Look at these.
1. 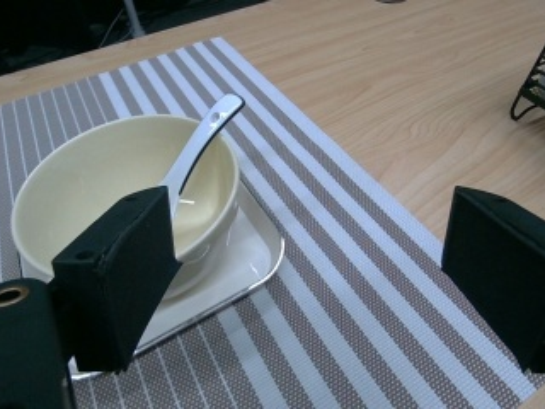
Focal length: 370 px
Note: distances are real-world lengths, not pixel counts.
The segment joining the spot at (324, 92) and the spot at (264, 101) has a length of 6 cm.
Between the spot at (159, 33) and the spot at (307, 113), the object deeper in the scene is the spot at (159, 33).
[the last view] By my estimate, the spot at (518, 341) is 8 cm from the camera.
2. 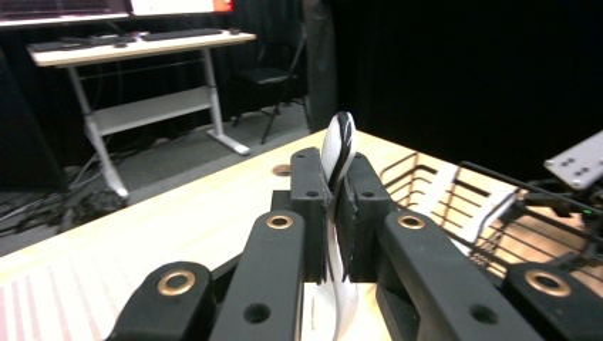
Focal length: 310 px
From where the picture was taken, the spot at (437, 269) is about 6 cm away.
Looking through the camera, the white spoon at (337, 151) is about 9 cm away.
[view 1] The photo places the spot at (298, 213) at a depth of 27 cm.
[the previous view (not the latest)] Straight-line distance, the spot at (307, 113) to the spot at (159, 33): 25 cm.
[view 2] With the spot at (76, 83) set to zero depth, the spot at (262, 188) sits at -103 cm.
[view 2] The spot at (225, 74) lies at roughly 231 cm from the camera.
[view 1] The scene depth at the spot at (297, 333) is 21 cm.
